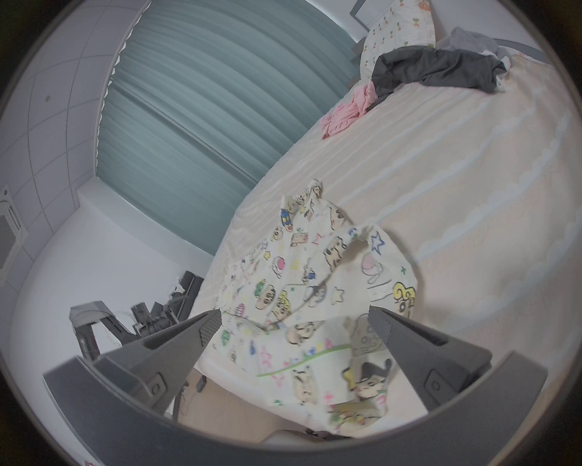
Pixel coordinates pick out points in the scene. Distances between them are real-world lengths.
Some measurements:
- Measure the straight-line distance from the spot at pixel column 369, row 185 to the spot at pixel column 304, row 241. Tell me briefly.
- It comes to 156 millimeters.
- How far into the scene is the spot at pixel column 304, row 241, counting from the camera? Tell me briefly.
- I'd estimate 304 millimeters.
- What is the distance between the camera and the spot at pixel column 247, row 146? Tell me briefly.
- About 1412 millimeters.
